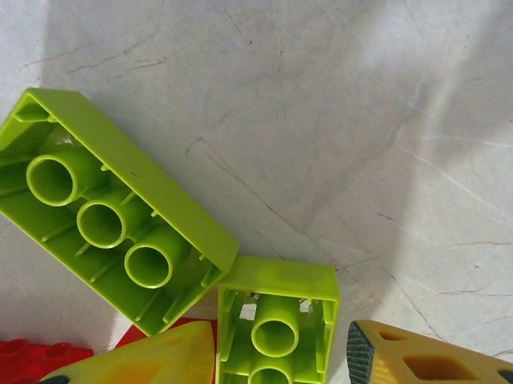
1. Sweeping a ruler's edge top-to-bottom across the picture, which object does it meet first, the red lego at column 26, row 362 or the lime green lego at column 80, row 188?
the lime green lego
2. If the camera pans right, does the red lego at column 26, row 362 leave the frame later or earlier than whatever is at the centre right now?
earlier
